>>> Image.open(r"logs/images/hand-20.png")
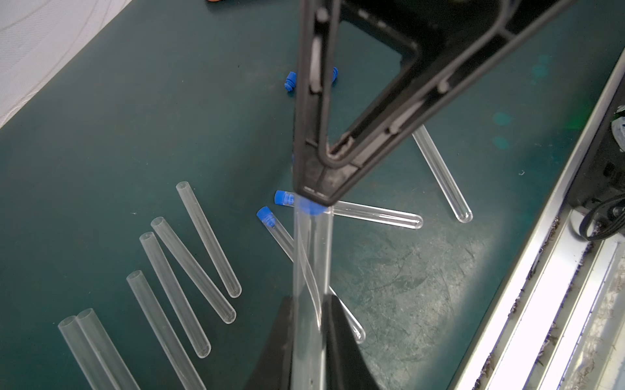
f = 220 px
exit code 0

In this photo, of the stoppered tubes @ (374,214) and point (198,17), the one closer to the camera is the stoppered tubes @ (374,214).
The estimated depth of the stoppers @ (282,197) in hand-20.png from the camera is 25.4 cm.
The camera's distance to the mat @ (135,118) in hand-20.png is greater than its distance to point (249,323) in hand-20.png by 10.2 cm.
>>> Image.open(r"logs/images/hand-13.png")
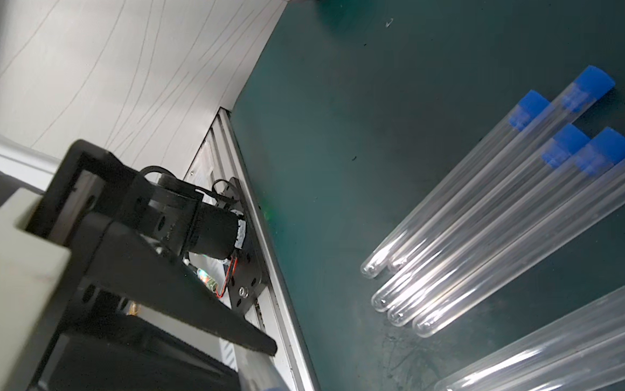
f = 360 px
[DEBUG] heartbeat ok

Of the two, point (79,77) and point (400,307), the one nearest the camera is point (400,307).
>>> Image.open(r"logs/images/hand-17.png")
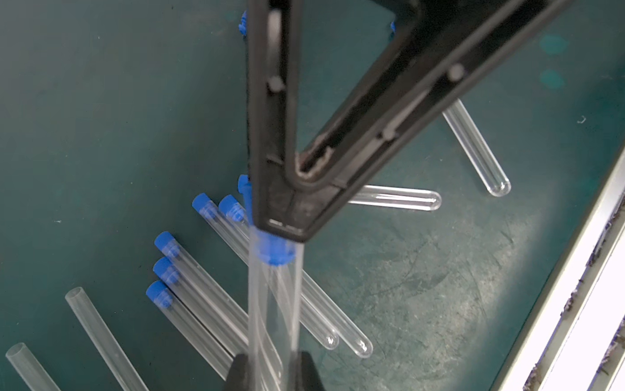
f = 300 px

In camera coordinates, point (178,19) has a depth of 29.9 cm.
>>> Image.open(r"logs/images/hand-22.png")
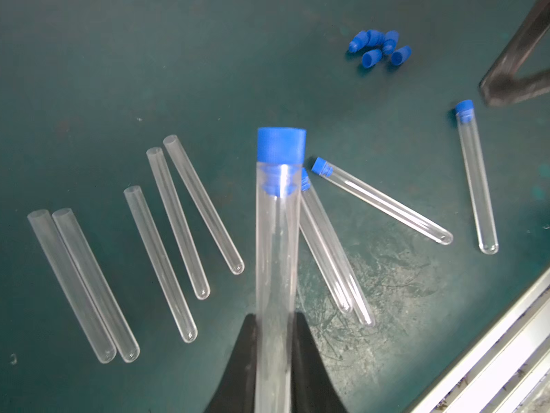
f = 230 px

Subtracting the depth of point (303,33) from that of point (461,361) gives -4.8 cm.
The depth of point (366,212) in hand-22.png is 24.4 cm.
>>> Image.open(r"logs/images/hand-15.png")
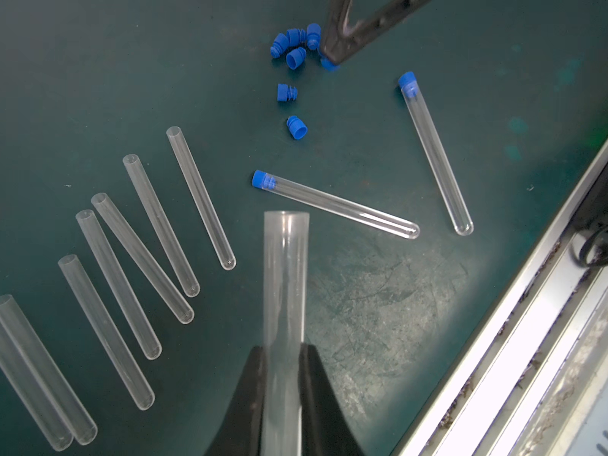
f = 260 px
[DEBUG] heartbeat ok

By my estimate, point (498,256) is 24.4 cm from the camera.
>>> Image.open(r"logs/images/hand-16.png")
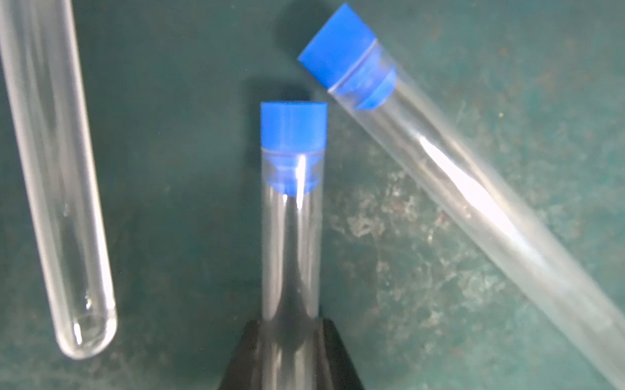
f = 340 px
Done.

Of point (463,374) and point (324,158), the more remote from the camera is point (463,374).
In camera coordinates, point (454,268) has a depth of 9.6 cm.
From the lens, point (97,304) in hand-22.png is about 21.6 cm away.
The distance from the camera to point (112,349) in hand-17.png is 23.1 cm.
